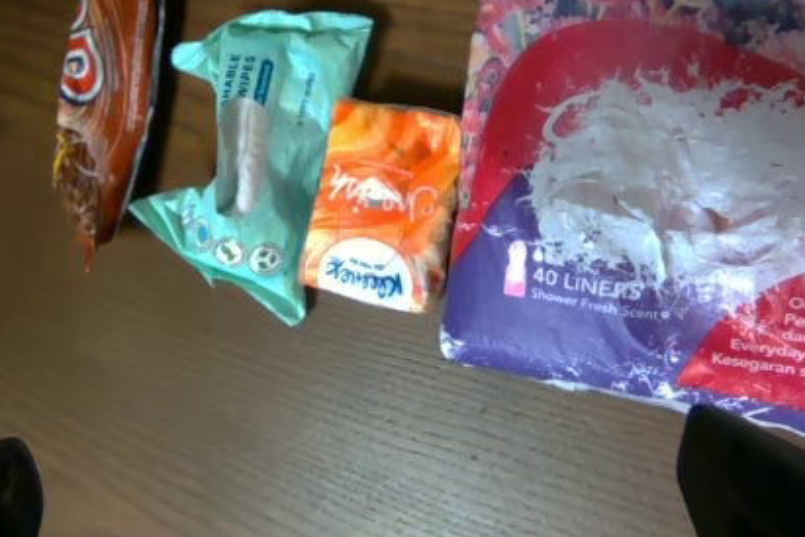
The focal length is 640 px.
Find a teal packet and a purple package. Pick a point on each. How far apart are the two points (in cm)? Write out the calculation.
Teal packet: at (279, 59), depth ≈ 24.3 cm
Purple package: at (713, 222), depth ≈ 16.2 cm
Offset in the image plane ≈ 13.6 cm
Depth offset = 24.3 - 16.2 = 8.1 cm
Straight-line distance = sqrt(offset in the image plane^2 + depth offset^2) = sqrt(13.6^2 + 8.1^2) = 15.8 cm
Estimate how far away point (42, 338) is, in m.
0.342
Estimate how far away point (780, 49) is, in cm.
16.0
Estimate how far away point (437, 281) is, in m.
0.227
